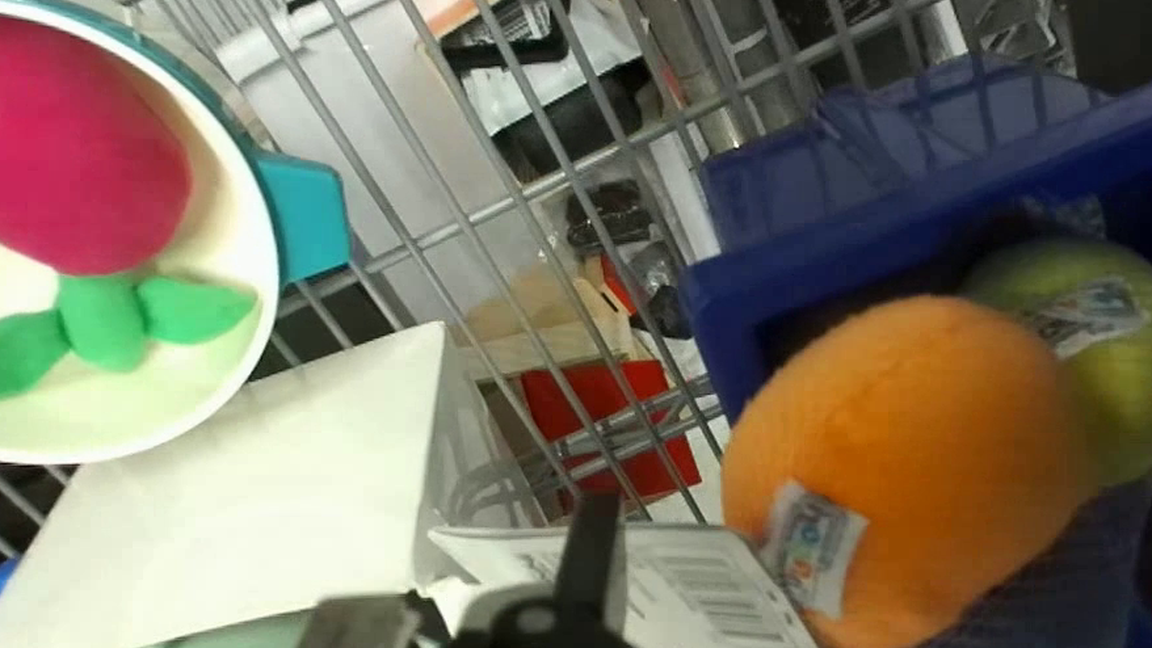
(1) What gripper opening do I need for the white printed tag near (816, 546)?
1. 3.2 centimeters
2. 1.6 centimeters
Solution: 2
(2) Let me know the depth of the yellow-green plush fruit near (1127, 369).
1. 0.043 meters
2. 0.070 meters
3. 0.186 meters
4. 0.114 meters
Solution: 3
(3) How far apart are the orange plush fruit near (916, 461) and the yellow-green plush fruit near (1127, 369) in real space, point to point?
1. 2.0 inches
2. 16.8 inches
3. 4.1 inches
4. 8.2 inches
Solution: 1
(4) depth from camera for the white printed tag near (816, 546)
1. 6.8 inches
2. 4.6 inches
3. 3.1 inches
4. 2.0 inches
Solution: 1
